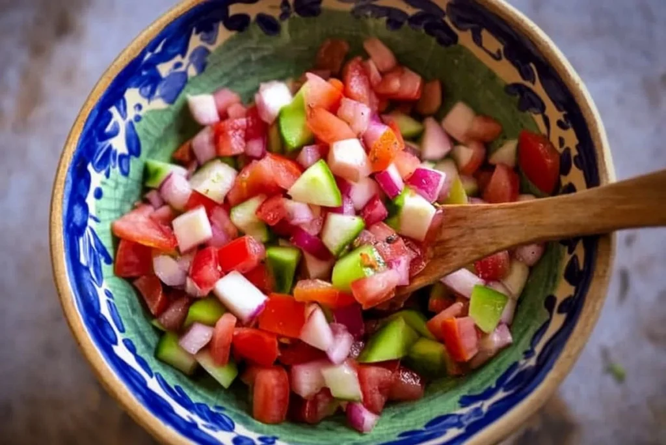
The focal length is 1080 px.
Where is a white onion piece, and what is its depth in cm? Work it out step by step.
Position in the image: (240, 296)
Opposite edges: (220, 278), (258, 313)
Span in the image = √((258 - 220)² + (313 - 278)²) = 52 px
True span ≈ 1.7 cm
Depth = focal length · true span / span in the image = 1080 · 1.7 / 52 = 35.3 cm
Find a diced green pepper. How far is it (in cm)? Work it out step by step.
Position in the image: (487, 307)
Opposite edges: (484, 286), (488, 333)
Span in the image = √((488 - 484)² + (333 - 286)²) = 47 px
True span ≈ 1.5 cm
Depth = focal length · true span / span in the image = 1080 · 1.5 / 47 = 34.5 cm
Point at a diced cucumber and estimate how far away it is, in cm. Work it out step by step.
Position in the image: (294, 124)
Opposite edges: (293, 150), (301, 88)
Span in the image = √((301 - 293)² + (150 - 88)²) = 63 px
True span ≈ 2.1 cm
Depth = focal length · true span / span in the image = 1080 · 2.1 / 63 = 36.0 cm
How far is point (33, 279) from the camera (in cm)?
41.3
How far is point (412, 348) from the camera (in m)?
0.35
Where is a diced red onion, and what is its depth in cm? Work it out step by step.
Position in the image: (462, 282)
Opposite edges: (441, 279), (482, 283)
Span in the image = √((482 - 441)² + (283 - 279)²) = 41 px
True span ≈ 1.4 cm
Depth = focal length · true span / span in the image = 1080 · 1.4 / 41 = 36.9 cm
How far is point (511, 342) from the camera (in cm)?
35.1
